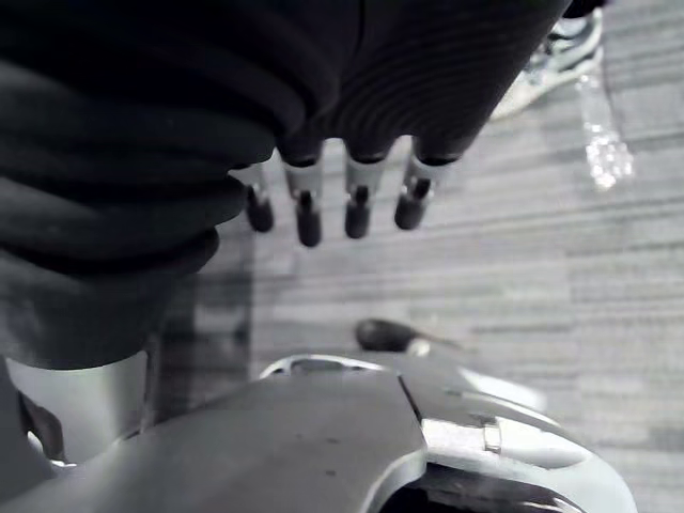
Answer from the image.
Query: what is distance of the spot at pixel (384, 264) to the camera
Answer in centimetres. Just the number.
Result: 57.5
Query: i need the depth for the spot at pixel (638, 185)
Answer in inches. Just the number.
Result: 18.6
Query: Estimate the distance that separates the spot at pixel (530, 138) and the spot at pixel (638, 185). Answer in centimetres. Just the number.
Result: 16.6
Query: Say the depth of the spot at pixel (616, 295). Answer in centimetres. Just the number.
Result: 46.7
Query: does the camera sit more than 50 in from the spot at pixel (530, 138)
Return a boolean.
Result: false
